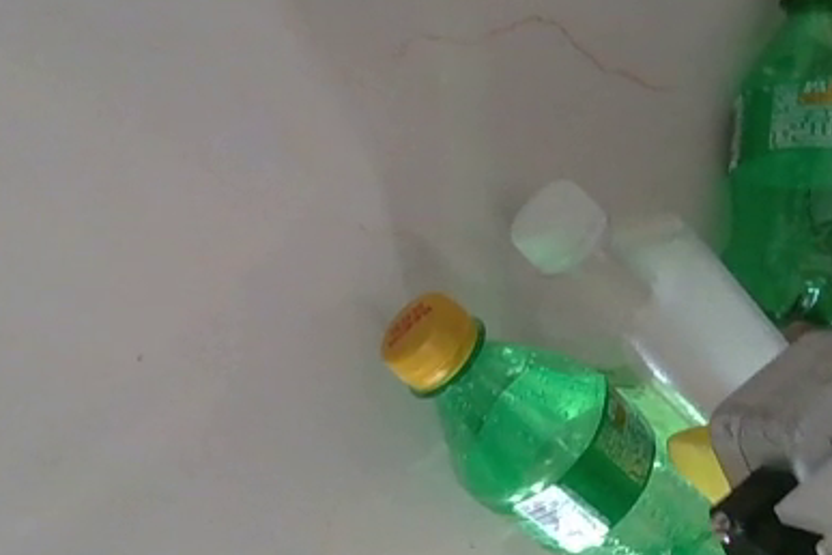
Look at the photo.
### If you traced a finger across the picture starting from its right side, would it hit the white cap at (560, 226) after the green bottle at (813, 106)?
Yes.

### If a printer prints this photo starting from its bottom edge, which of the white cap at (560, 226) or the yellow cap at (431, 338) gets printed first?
The yellow cap.

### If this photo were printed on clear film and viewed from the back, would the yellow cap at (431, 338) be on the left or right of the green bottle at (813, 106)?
Right.

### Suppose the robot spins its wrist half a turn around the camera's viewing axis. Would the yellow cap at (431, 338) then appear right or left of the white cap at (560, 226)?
Right.

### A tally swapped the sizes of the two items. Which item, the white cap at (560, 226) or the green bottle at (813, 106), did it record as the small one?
The green bottle.

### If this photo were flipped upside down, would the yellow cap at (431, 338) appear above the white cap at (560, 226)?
Yes.

